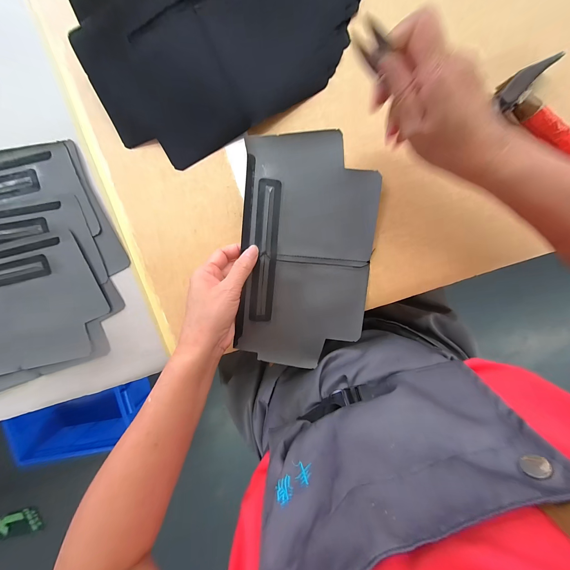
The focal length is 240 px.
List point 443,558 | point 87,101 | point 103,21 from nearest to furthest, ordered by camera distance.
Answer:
point 443,558
point 103,21
point 87,101

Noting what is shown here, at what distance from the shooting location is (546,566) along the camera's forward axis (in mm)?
126

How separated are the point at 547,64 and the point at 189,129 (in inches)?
15.70

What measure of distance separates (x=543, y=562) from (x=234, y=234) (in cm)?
34.8

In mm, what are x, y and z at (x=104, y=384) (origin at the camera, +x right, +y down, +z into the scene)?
(-254, 140, 343)

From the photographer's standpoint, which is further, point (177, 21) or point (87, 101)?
point (87, 101)

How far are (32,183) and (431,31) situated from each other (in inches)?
17.95

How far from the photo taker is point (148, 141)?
304mm

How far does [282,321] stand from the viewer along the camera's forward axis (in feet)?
1.05

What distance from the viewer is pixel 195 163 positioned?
308mm

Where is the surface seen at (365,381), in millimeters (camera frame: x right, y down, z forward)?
(101, 121, 306)

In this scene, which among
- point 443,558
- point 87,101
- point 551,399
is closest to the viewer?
point 443,558

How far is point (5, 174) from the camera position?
0.31 m

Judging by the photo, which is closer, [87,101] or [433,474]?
[433,474]

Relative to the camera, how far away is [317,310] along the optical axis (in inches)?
12.69

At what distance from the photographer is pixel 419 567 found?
146mm

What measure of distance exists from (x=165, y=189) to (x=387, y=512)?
1.246 feet

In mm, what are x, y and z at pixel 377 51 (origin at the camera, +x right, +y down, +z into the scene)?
(77, -193, 201)

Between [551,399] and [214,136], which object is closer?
[551,399]

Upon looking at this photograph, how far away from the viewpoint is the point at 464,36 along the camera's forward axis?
0.28 m

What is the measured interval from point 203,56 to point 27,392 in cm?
50.7

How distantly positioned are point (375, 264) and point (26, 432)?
1.52m

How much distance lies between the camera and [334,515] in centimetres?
16.8
